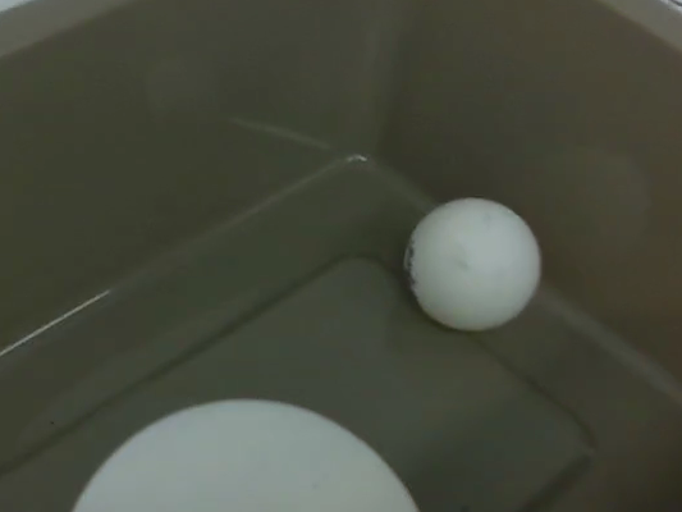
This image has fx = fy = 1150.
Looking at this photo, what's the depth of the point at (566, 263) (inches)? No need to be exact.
15
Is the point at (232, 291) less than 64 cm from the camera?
Yes
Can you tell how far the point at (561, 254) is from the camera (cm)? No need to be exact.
38
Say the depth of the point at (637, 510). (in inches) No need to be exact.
14
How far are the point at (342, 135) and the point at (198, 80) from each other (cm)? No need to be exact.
8
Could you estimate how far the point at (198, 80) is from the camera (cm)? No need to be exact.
34
